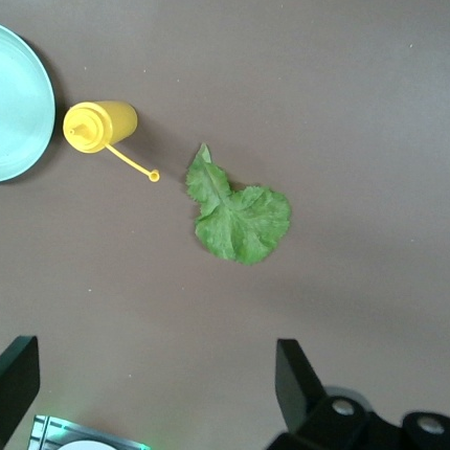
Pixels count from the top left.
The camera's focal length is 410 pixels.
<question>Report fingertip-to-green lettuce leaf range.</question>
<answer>About 0.374 meters</answer>
